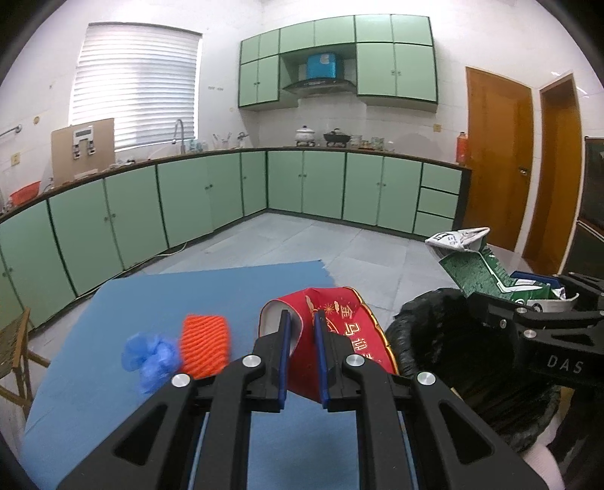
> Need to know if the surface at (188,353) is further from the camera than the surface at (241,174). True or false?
False.
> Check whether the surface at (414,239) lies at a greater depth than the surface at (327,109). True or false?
False.
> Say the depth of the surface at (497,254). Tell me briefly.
The depth of the surface at (497,254) is 1.78m.
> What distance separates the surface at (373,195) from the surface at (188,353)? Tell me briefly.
The segment joining the surface at (373,195) and the surface at (188,353) has a length of 2.10m.
